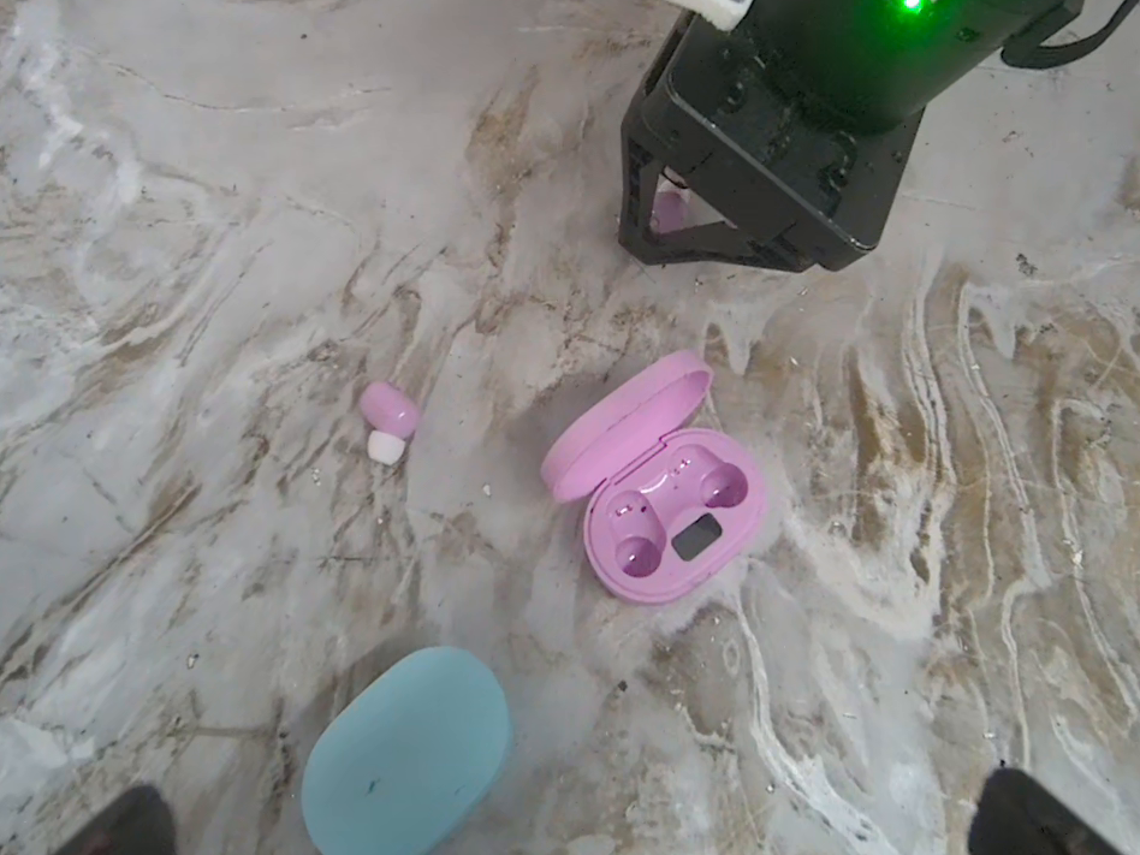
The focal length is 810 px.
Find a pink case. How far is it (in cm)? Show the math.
Position in the image: (669, 475)
Endpoints: (609, 394), (710, 575)
Size in the image = sqrt((710 - 609)^2 + (575 - 394)^2) = 207 px
Actual size: about 6.1 cm
Depth = focal length * actual size / size in the image = 810 * 6.1 / 207 = 23.9 cm
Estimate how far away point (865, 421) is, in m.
0.276
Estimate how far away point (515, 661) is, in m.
0.248
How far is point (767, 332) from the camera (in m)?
0.293
